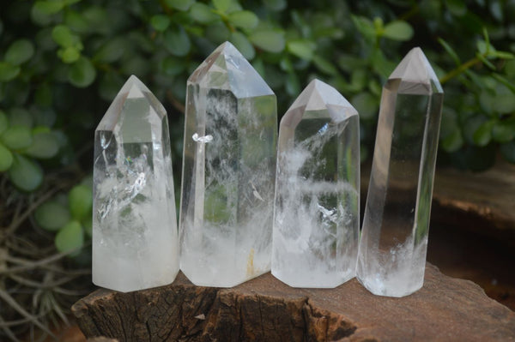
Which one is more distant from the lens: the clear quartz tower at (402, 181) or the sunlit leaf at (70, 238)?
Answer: the sunlit leaf
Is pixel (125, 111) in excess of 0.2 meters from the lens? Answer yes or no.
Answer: yes
